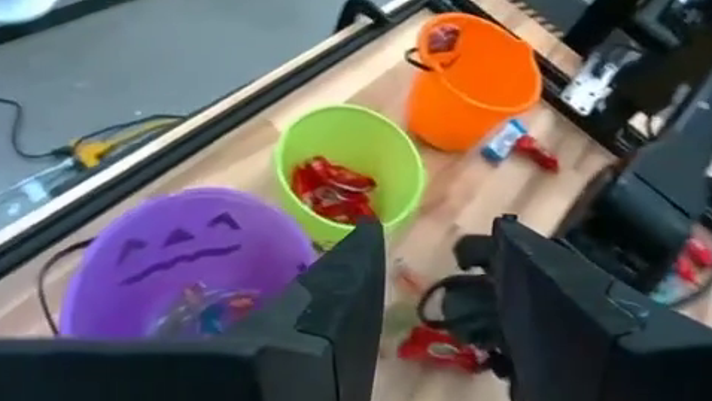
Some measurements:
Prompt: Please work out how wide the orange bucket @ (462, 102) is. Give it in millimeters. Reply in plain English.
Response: That'd be about 165 mm.

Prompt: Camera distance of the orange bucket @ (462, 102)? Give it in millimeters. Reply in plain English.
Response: Its depth is about 560 mm.

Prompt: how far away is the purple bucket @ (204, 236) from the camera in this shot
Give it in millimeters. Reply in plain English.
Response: I'd say 429 mm.

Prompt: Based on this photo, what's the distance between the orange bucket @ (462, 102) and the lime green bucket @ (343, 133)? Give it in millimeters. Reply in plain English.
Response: I'd say 142 mm.

